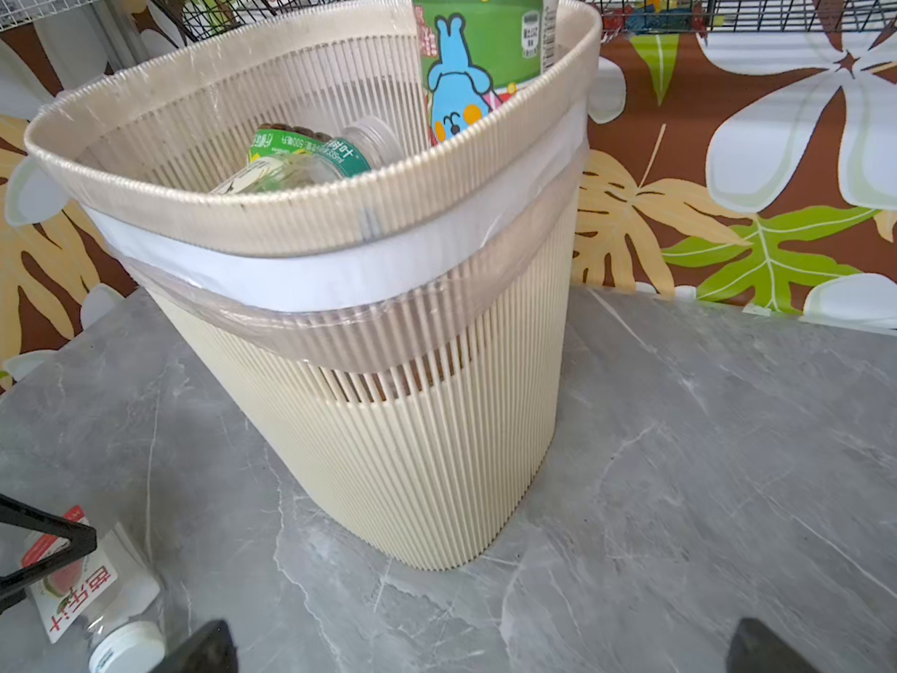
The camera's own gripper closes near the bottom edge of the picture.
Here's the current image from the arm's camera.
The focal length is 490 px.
Lining the jaws up with the bin at (363, 302) requires a translation of 4.2 cm left and 2.8 cm up.
Moving straight along its axis, the tool tip reaches the level of the bin at (363, 302) after 10.8 cm.
